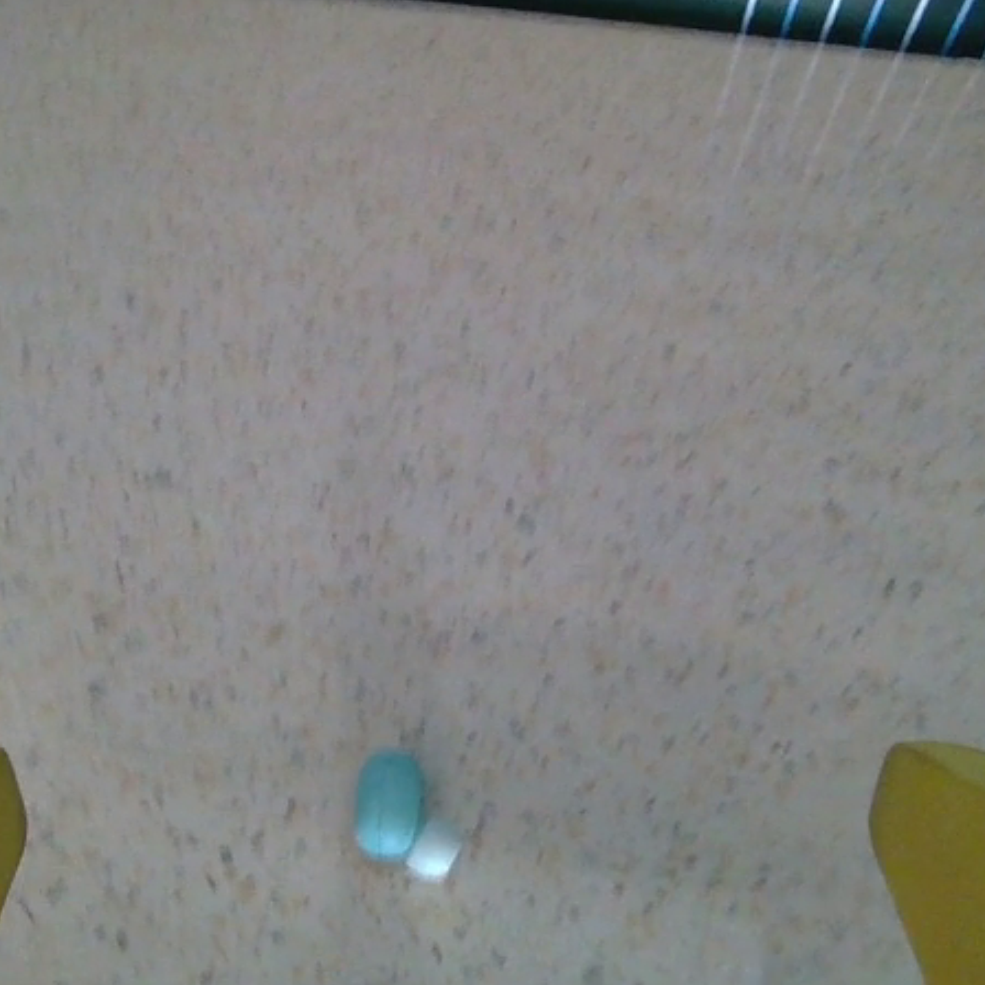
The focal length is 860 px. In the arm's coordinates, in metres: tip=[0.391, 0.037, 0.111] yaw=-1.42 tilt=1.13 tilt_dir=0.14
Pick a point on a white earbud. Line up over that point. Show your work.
White earbud: pixel (432, 851)
Spot straight below the gripper: (430, 952)
Gap right in the picture ≈ 0.001 m
Gap up in the picture ≈ 0.017 m
Picture right, in the arm's axes = (cos(yaw), sin(yaw)) = (cos(-1.42), sin(-1.42)) = (0.150, -0.989)
Picture up, in the arm's axes = (-sin(yaw), cos(yaw)) = (0.989, 0.150)
Move = gap right × picture right + gap up × picture up = 0.001 × (0.150, -0.989) + 0.017 × (0.989, 0.150) = (0.017, 0.002) m
Target = tip + move = (0.391, 0.037) + (0.017, 0.002) = (0.408, 0.039) m
Length of the move = √(0.017² + 0.002²) = 0.017 m
Lined up before moving (within 0.02 m)? 0.017 < 0.02, so yes
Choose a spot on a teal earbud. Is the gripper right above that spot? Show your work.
Teal earbud: pixel (388, 805)
Spot straight below the gripper: (430, 952)
Gap right in the picture ≈ -0.008 m
Gap up in the picture ≈ 0.025 m
Picture right, in the arm's axes = (cos(yaw), sin(yaw)) = (cos(-1.42), sin(-1.42)) = (0.150, -0.989)
Picture up, in the arm's axes = (-sin(yaw), cos(yaw)) = (0.989, 0.150)
Move = gap right × picture right + gap up × picture up = -0.008 × (0.150, -0.989) + 0.025 × (0.989, 0.150) = (0.024, 0.012) m
Target = tip + move = (0.391, 0.037) + (0.024, 0.012) = (0.415, 0.049) m
Length of the move = √(0.024² + 0.012²) = 0.027 m
Lined up (within 0.02 m)? 0.027 ≥ 0.02, so no
